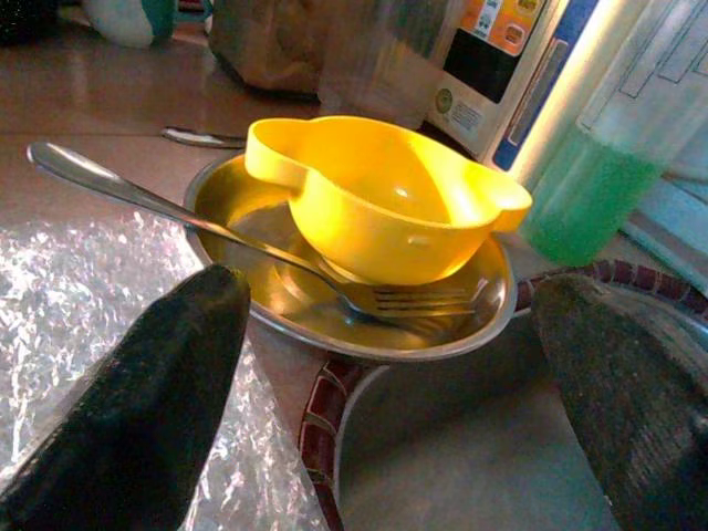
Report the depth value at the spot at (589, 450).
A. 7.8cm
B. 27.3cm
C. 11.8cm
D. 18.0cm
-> A. 7.8cm
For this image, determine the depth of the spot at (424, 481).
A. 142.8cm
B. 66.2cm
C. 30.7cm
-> C. 30.7cm
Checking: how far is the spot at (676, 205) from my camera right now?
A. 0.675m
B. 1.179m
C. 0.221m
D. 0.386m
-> D. 0.386m
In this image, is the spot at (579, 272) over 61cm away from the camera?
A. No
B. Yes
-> A. No
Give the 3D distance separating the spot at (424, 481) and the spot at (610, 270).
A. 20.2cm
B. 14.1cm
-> A. 20.2cm
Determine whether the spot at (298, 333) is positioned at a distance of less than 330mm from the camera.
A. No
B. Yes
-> B. Yes
